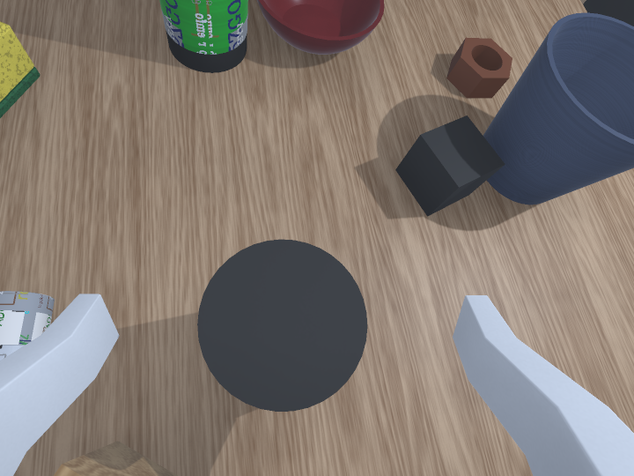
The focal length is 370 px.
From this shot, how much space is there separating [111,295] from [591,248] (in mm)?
294

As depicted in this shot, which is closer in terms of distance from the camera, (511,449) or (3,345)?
(3,345)

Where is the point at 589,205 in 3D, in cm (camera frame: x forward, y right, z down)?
(26.6, 19.4, -2.3)

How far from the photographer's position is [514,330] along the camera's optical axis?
8.59 inches

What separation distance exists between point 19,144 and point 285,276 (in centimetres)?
18.6

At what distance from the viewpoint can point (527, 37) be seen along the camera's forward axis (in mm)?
326

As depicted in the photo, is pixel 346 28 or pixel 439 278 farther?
pixel 346 28

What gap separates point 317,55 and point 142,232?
0.174m

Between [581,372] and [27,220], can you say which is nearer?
[27,220]

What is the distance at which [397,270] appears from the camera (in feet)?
0.716

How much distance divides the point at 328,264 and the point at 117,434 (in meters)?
0.126

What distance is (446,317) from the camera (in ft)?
0.698

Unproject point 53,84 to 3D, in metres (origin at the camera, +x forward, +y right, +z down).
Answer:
(0.220, -0.155, -0.090)

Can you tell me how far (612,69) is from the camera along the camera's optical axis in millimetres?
226

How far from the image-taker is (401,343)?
0.202m

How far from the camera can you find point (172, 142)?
22.1 centimetres

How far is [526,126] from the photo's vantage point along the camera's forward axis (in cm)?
20.8
